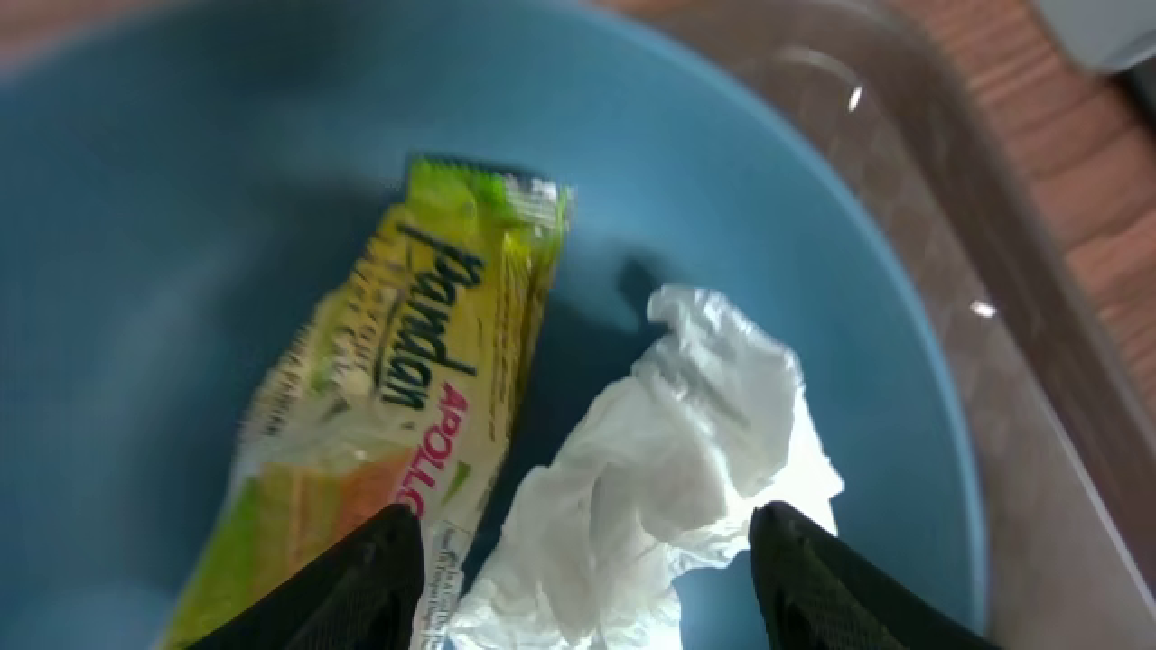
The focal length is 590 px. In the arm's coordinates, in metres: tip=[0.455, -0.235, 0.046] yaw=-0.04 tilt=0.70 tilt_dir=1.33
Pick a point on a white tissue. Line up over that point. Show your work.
White tissue: at (692, 445)
Where the gripper would land: (562, 523)
Offset right in the picture: about 0.023 m
Offset up in the picture: about 0.015 m
Picture right, in the arm's axes = (cos(yaw), sin(yaw)) = (cos(-0.04), sin(-0.04)) = (0.999, -0.040)
Picture up, in the arm's axes = (-sin(yaw), cos(yaw)) = (0.040, 0.999)
Move = offset right * picture right + offset up * picture up = 0.023 * (0.999, -0.040) + 0.015 * (0.040, 0.999) = (0.024, 0.014) m
Target = tip + move = (0.455, -0.235) + (0.024, 0.014) = (0.479, -0.221) m
Length of the move = sqrt(0.024^2 + 0.014^2) = 0.028 m
Lined up before moving (within 0.02 m)? 0.028 >= 0.02, so no
